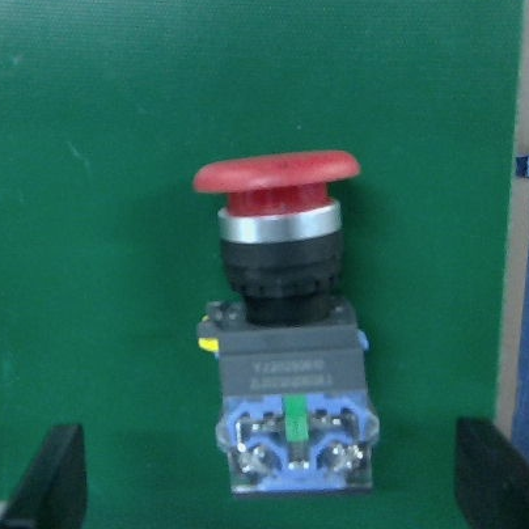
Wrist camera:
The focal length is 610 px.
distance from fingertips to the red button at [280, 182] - 6.8 centimetres
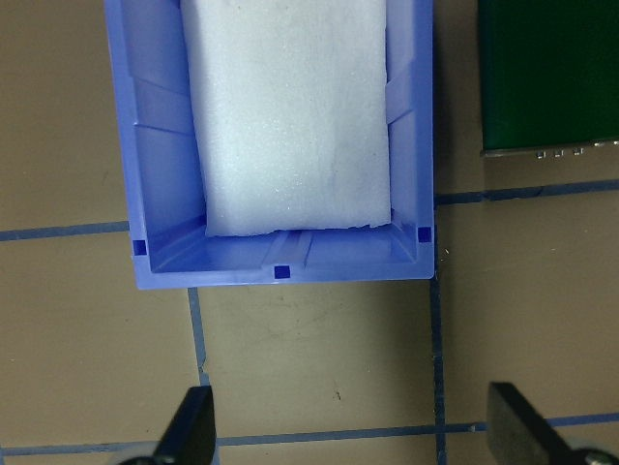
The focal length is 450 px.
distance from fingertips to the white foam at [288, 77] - 29.2 centimetres
